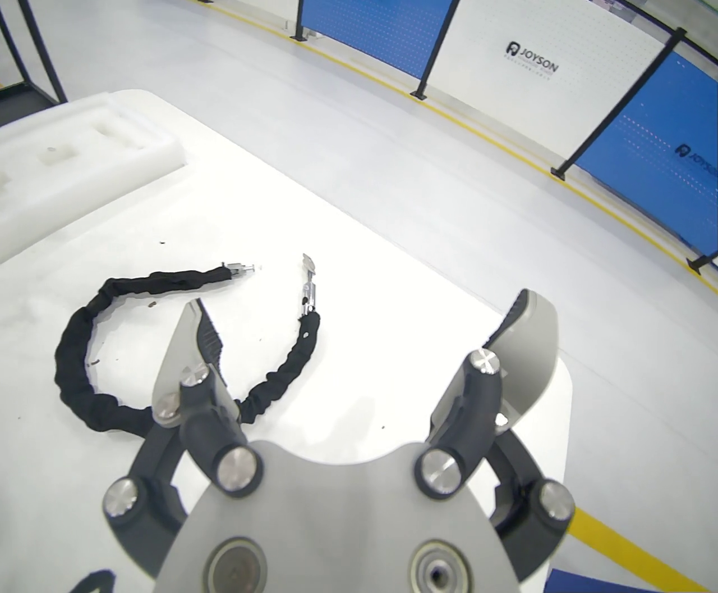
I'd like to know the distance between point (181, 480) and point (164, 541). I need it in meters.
0.239 meters

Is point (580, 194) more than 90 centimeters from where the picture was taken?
yes

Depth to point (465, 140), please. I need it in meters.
2.116 meters

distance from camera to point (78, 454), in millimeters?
228 millimeters

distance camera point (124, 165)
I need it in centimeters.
37.1 centimeters

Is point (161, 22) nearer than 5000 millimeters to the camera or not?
yes

